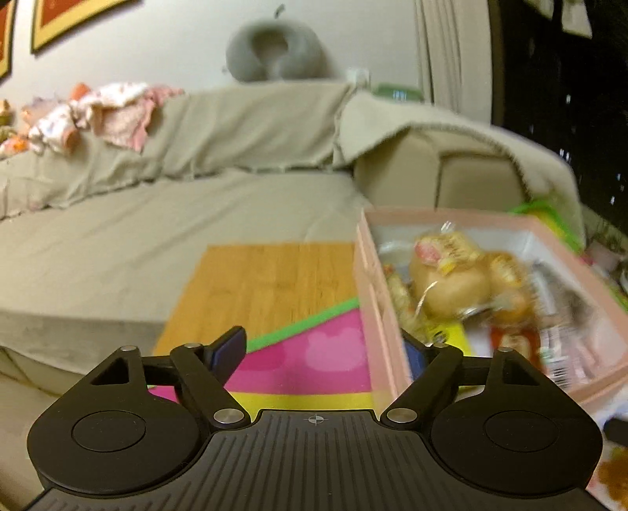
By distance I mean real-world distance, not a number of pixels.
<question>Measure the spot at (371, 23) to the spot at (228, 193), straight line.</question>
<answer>~83.6 centimetres</answer>
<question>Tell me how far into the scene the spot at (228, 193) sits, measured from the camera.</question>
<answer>64.3 centimetres, roughly.</answer>
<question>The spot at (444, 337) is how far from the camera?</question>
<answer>Its depth is about 17.5 centimetres.</answer>
